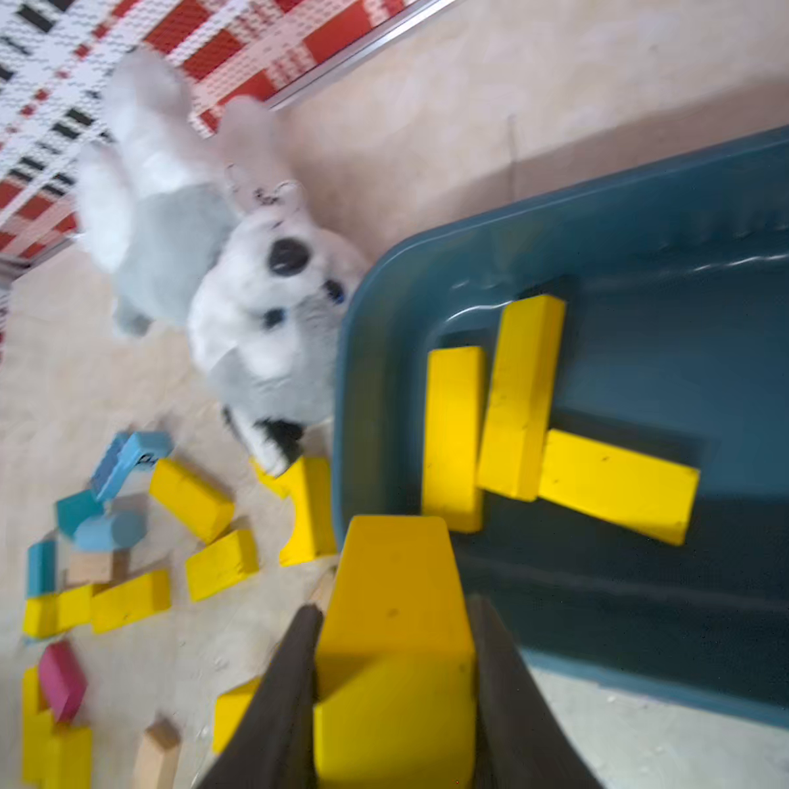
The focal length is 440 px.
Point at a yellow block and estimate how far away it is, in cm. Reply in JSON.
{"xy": [390, 567], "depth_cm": 9.4}
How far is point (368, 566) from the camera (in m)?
0.094
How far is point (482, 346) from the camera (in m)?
0.248
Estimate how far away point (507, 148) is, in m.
0.265
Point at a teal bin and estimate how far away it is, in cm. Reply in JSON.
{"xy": [643, 179], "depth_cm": 15.7}
